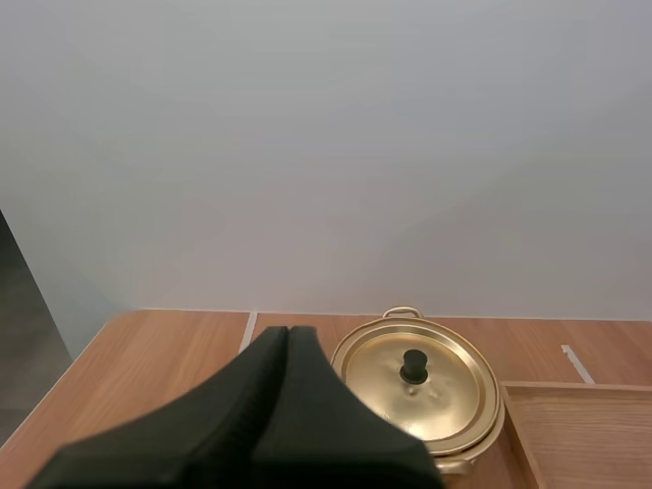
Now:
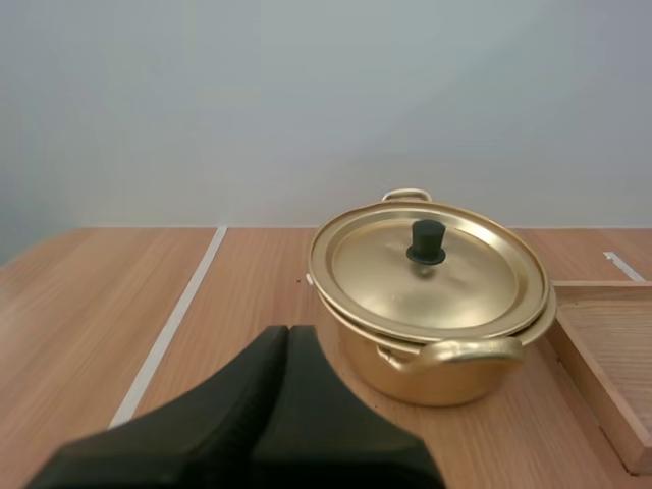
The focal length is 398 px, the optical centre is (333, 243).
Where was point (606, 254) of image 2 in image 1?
[563, 347]
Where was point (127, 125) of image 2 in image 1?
[183, 236]
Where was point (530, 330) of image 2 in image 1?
[482, 443]
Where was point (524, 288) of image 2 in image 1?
[483, 403]
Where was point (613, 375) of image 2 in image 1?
[548, 466]
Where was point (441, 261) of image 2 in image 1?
[424, 381]
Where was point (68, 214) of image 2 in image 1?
[128, 298]
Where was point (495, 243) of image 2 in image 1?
[467, 360]
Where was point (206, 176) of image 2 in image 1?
[243, 274]
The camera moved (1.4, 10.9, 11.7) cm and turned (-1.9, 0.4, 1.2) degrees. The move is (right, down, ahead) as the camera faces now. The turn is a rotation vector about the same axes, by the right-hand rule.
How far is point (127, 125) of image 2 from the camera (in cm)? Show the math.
Same point in image 1: (183, 236)
Lens distortion: small
With the camera's turn undone = (183, 236) rotated by (1.9, -0.4, -1.2) degrees = (179, 226)
Parallax in y = 226 - 125 = 101 px
Pixels from centre = 226 - 243 = -17 px
Depth = (focal length * move down - pixels from centre * move ahead) / parallax = (398 * 10.9 - (-17) * 11.7) / 101 = (4338.2 - (-198.9)) / 101 = 4537.1 / 101 = 44.9 cm
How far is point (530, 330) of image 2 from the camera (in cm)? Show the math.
Same point in image 1: (482, 443)
Lens distortion: small
With the camera's turn undone = (482, 443) rotated by (1.9, -0.4, -1.2) degrees = (480, 423)
Parallax in y = 423 - 330 = 93 px
Pixels from centre = 423 - 243 = 180 px
Depth = (focal length * move down - pixels from centre * move ahead) / parallax = (398 * 10.9 - 180 * 11.7) / 93 = (4338.2 - 2106) / 93 = 2232.2 / 93 = 24.0 cm
